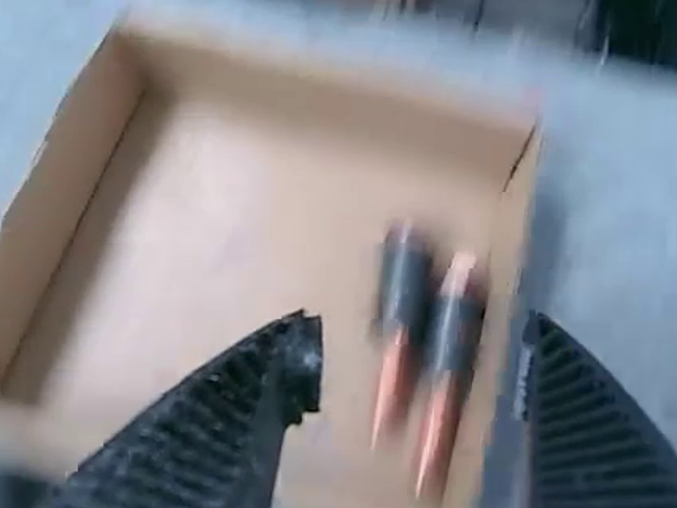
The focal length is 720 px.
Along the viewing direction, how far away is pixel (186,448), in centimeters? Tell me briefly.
Measured from the camera, pixel (186,448) is 9.3 cm away.
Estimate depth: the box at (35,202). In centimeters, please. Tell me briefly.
The box at (35,202) appears at a camera distance of 22.9 cm.
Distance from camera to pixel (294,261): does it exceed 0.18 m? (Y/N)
Y
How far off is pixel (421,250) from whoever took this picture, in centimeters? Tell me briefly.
From the lens, pixel (421,250) is about 24.6 cm away.
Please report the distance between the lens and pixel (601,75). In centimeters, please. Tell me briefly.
Relative to the camera, pixel (601,75) sits at a depth of 26.6 cm.
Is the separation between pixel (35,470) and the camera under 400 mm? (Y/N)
Y
